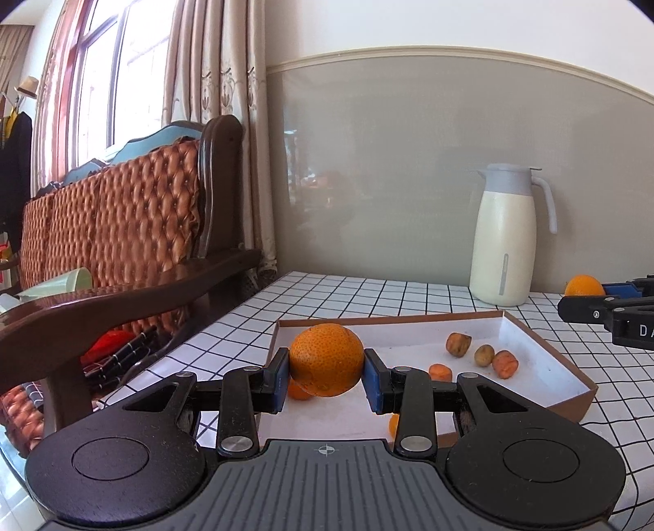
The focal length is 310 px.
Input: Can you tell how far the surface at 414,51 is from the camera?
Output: Roughly 21.6in from the viewpoint.
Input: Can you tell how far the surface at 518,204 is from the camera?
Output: Roughly 18.5in from the viewpoint.
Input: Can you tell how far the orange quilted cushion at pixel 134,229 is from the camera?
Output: Roughly 26.7in from the viewpoint.
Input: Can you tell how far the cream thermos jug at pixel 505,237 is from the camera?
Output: Roughly 19.3in from the viewpoint.
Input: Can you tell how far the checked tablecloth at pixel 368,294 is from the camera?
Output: Roughly 24.1in from the viewpoint.
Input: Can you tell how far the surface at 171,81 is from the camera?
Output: Roughly 26.5in from the viewpoint.
